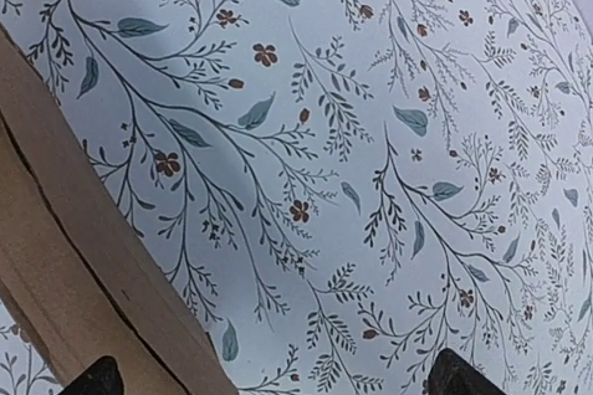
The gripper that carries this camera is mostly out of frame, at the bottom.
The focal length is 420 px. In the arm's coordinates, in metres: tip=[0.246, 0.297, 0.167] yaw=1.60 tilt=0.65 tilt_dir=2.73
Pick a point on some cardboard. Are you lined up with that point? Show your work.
Cardboard: at (42, 229)
Spot straight below the gripper: (192, 290)
Offset right in the image ~ -0.067 m
Offset up in the image ~ 0.036 m
Image right, in the arm's axes = (cos(yaw), sin(yaw)) = (cos(1.60), sin(1.60)) = (-0.029, 1.000)
Image up, in the arm's axes = (-sin(yaw), cos(yaw)) = (-1.000, -0.029)
Move = offset right * image right + offset up * image up = -0.067 * (-0.029, 1.000) + 0.036 * (-1.000, -0.029) = (-0.034, -0.068) m
New position = tip + move = (0.246, 0.297) + (-0.034, -0.068) = (0.212, 0.229) m
Length of the move = sqrt((-0.034)**2 + (-0.068)**2) = 0.076 m
Lined up (within 0.02 m)? 0.076 >= 0.02, so no
